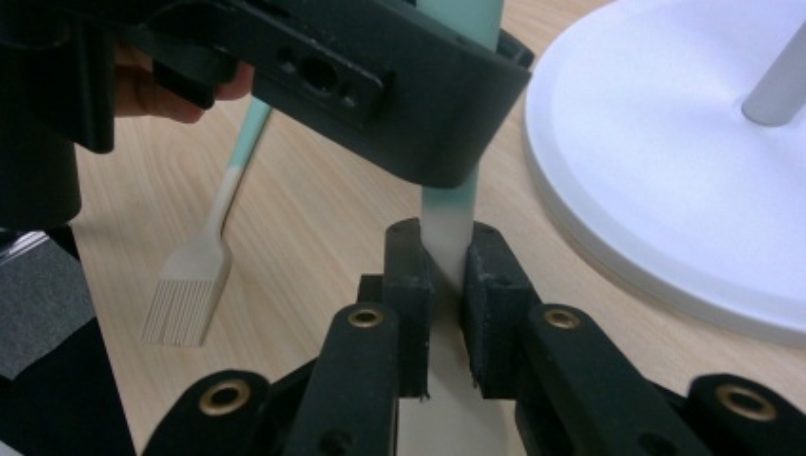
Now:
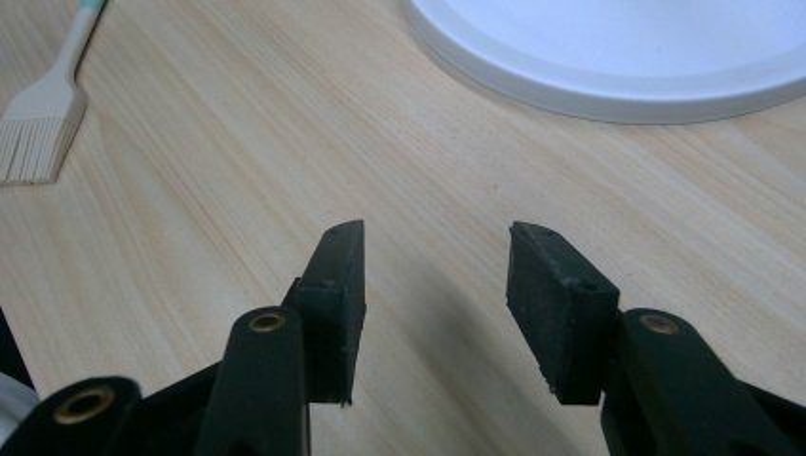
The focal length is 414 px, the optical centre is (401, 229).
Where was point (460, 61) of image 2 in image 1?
[611, 257]
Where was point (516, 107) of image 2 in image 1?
[673, 309]
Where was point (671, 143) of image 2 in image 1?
out of view
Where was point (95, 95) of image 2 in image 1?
[239, 255]
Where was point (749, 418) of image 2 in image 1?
on the gripper
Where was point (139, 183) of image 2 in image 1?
[284, 357]
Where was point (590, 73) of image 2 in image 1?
[761, 288]
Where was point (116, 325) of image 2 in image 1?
out of view
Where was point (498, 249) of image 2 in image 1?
out of view
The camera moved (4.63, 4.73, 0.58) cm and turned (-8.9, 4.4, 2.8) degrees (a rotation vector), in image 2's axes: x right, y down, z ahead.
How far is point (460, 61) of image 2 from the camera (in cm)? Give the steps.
In image 1: (611, 257)
Lens distortion: small
Without the rotation = (611, 257) rotated by (8.9, -4.4, -2.8) degrees = (573, 183)
Disparity in y = 183 − 61 = 122 px
Pixels from centre = 183 − 229 = -46 px
Depth = (focal length × move down − pixels from centre × move ahead) / disparity = (414 × 4.73 − (-46) × 0.58) / 122 = (1958.22 − (-26.68)) / 122 = 1984.9 / 122 = 16.3 cm
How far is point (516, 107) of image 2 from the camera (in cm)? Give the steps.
In image 1: (673, 309)
Lens distortion: small
Without the rotation = (673, 309) rotated by (8.9, -4.4, -2.8) degrees = (628, 230)
Disparity in y = 230 − 107 = 123 px
Pixels from centre = 230 − 229 = 1 px
Depth = (focal length × move down − pixels from centre × move ahead) / disparity = (414 × 4.73 − 1 × 0.58) / 123 = (1958.22 − 0.58) / 123 = 1957.64 / 123 = 15.9 cm
